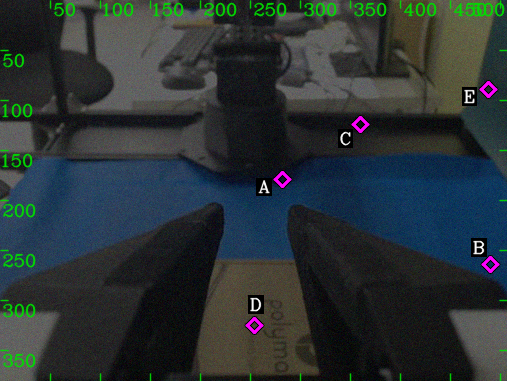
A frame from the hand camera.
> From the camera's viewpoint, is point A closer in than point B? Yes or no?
no
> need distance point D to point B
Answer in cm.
25.0
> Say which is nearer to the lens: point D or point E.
point D
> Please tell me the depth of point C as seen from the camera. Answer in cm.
83.6
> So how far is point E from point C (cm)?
18.3
